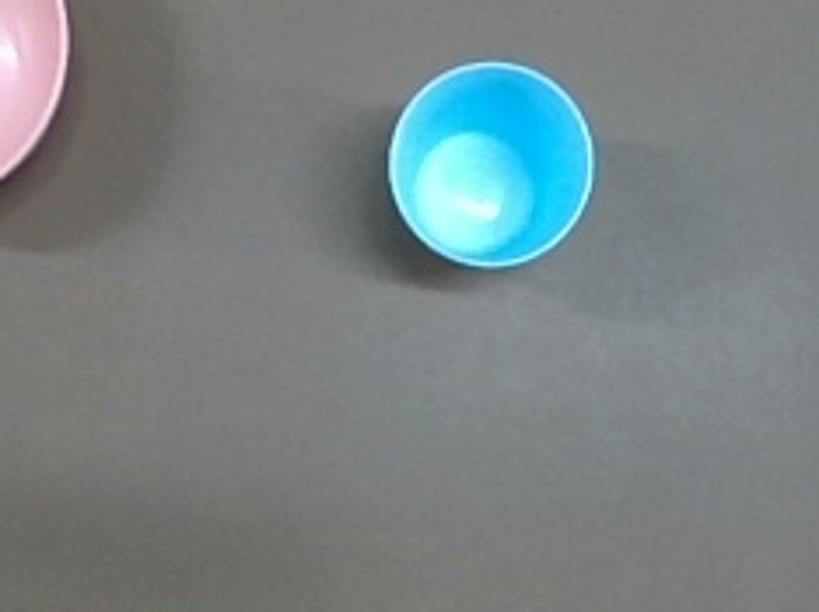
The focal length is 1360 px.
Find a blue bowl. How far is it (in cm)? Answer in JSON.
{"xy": [491, 166], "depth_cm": 58.3}
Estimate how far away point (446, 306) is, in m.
0.596
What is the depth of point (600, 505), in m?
0.605
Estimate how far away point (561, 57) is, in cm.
58.7
